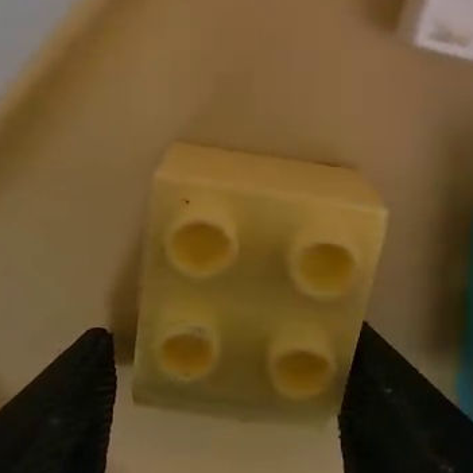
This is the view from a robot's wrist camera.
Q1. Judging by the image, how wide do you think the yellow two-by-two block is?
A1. A gripper closing on the yellow two-by-two block needs an opening of about 0.032 meters.

